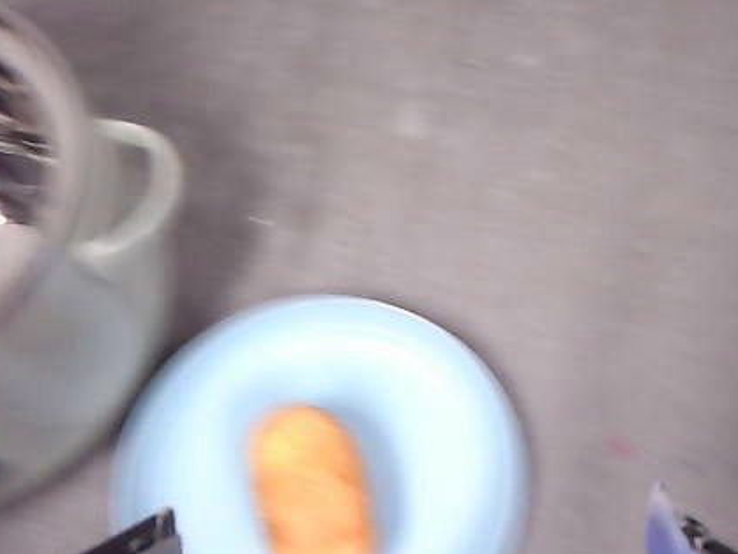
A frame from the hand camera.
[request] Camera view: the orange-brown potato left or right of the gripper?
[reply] left
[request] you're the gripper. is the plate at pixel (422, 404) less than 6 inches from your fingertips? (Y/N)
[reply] N
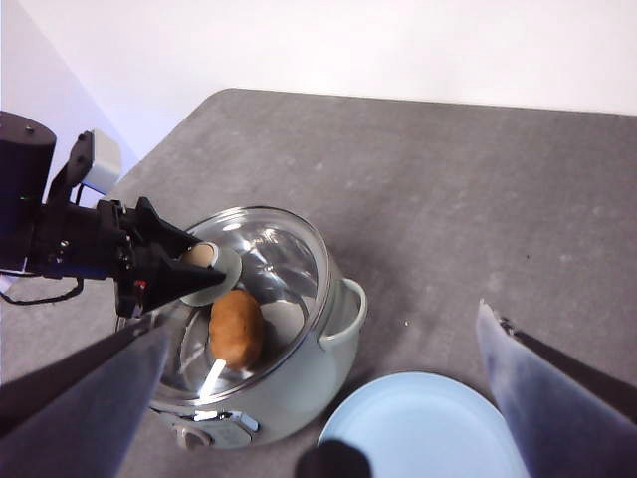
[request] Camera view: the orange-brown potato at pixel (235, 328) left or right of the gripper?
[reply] left
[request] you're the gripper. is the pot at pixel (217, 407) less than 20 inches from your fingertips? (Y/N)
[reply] Y
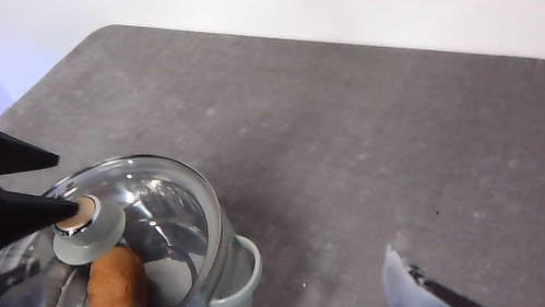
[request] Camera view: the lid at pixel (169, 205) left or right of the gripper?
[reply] left
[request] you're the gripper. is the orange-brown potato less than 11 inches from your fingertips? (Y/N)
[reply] N
